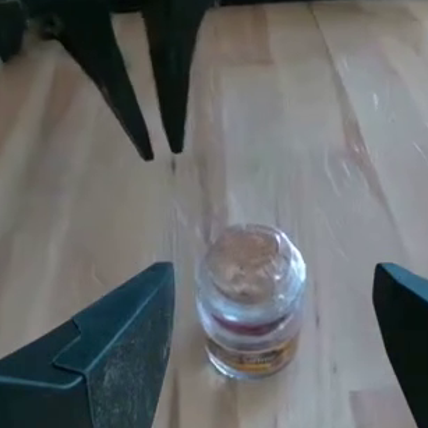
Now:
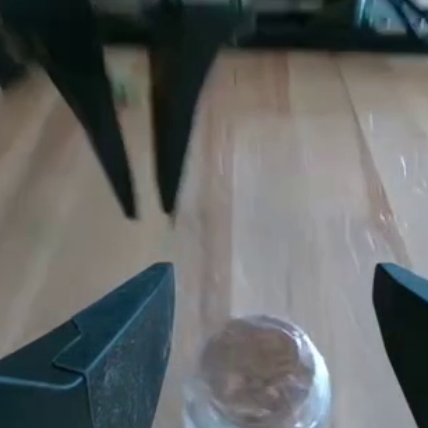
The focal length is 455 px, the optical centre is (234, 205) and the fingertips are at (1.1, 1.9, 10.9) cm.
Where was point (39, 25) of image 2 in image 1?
[58, 7]
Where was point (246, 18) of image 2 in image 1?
out of view
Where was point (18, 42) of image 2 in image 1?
[39, 24]
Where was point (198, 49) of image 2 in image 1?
[188, 17]
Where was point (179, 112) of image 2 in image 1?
[176, 73]
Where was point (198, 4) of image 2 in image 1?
out of view
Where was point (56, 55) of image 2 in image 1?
[74, 32]
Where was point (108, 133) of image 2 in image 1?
[124, 97]
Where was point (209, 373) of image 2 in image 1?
[213, 268]
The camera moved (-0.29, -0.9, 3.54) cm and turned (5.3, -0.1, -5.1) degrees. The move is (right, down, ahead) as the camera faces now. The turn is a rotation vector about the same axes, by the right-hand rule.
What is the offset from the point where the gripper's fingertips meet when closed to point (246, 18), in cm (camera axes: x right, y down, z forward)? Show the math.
Match in image 1: out of view, so can't triangulate
Depth by eye ≈ 16.0 cm
Right of the camera = (x - centre x) * depth / focal length = (246 - 234) * 16.0 / 455 = 0.4 cm
Down from the camera = (y - centre y) * depth / focal length = (18 - 205) * 16.0 / 455 = -6.6 cm
Offset = (right, down, depth) - fingertips = (0.4, -6.6, 16.0) - (1.1, 1.9, 10.9) = (-0.7, -8.5, 5.1) cm
Would the fingertips close on that exact spot? no
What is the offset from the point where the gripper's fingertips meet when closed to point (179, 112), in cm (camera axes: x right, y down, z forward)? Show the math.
Match in image 1: (176, 73)
Lens distortion: small
With the camera's turn undone = (176, 73) rotated by (-5.3, 0.1, 5.1) degrees = (188, 113)
Parallax in x = 188 - 179 = 9 px, too small to triangulate
Depth by eye ≈ 16.7 cm
Right of the camera = (x - centre x) * depth / focal length = (179 - 234) * 16.7 / 455 = -2.0 cm
Down from the camera = (y - centre y) * depth / focal length = (112 - 205) * 16.7 / 455 = -3.4 cm
Offset = (right, down, depth) - fingertips = (-2.0, -3.4, 16.7) - (1.1, 1.9, 10.9) = (-3.1, -5.3, 5.8) cm
Would the fingertips close on that exact spot? no
